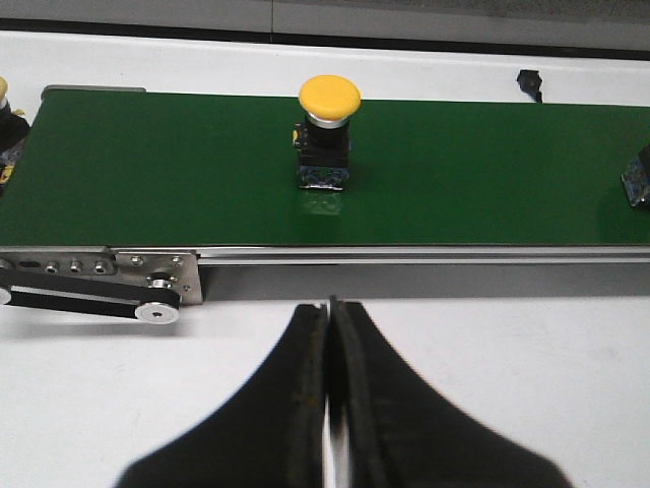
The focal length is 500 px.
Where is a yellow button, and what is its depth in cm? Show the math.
Location: (330, 97)
Endpoints: (299, 97), (360, 97)
Size in pixels = 360 − 299 = 61 px
Actual size ≈ 3.7 cm
Depth = focal length × actual size / size in pixels = 500 × 3.7 / 61 = 30.3 cm
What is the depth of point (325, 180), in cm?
34.3
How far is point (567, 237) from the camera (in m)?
0.34
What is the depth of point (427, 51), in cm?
58.8
